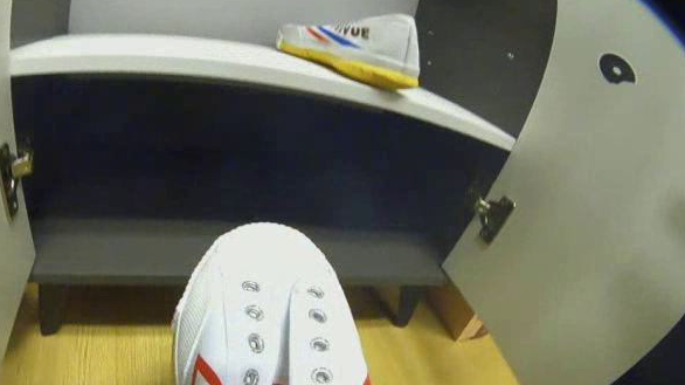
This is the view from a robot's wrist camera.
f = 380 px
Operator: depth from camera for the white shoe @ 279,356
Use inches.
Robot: 5.3 in
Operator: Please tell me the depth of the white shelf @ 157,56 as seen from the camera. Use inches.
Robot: 6.6 in
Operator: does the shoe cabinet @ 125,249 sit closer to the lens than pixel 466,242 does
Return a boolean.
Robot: true
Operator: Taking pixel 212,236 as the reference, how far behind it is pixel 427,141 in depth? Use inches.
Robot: 7.6 in
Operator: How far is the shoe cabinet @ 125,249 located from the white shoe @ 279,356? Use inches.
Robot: 9.0 in
